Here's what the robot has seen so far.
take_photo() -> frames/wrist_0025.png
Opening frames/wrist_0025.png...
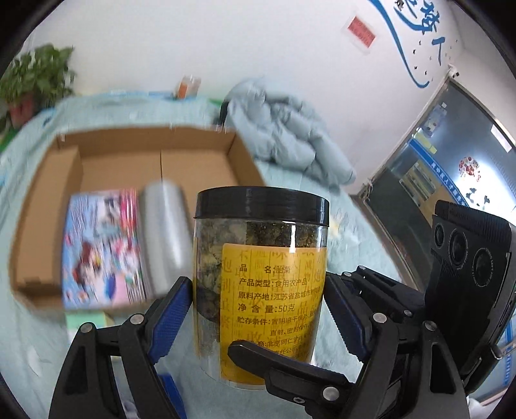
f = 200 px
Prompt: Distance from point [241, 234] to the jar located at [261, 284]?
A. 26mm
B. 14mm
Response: A. 26mm

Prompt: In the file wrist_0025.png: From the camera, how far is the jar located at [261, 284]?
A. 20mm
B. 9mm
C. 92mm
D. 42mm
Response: C. 92mm

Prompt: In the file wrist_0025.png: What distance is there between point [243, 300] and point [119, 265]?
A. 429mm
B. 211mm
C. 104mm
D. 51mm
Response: B. 211mm

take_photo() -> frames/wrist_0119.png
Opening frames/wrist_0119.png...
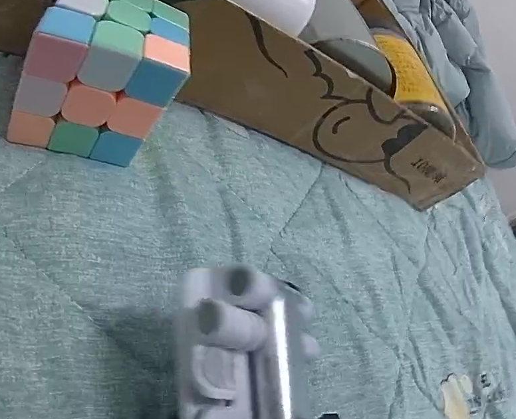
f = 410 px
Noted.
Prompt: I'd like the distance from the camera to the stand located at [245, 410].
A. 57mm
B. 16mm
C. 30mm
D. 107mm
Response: D. 107mm

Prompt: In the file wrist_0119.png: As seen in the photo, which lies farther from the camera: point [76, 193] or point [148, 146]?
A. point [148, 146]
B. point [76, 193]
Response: A. point [148, 146]

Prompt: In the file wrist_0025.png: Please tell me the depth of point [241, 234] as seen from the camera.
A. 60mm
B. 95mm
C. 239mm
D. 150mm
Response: B. 95mm

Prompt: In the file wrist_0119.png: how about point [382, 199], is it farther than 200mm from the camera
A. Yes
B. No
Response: A. Yes

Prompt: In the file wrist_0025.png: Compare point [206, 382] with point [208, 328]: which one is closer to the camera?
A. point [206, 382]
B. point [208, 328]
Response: B. point [208, 328]

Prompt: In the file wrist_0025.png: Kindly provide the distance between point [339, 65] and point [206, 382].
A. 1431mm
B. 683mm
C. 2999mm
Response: A. 1431mm

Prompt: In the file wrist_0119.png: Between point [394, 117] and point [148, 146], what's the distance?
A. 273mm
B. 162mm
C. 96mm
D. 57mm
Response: B. 162mm

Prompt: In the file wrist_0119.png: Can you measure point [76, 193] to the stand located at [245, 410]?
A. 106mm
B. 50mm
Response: A. 106mm

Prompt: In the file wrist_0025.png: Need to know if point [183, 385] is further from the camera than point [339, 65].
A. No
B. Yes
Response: A. No

